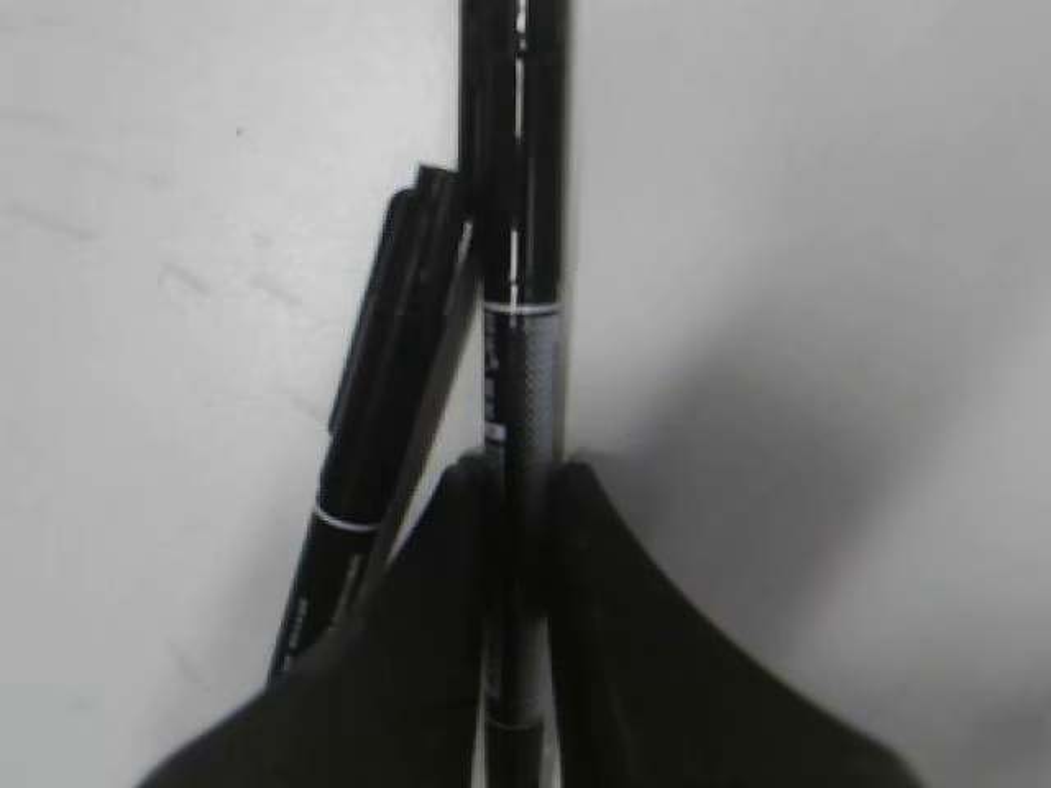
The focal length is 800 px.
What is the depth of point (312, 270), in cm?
10.4
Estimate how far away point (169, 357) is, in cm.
11.0
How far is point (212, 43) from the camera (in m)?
0.097
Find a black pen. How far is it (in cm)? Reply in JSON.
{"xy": [399, 329], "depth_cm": 10.0}
